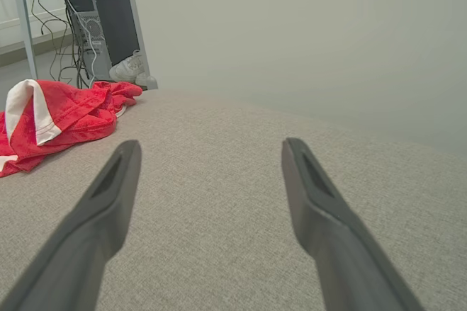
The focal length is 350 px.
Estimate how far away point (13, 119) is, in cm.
38.1
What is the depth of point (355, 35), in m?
0.61
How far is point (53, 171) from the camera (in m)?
0.38
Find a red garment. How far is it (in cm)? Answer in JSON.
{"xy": [57, 116], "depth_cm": 41.1}
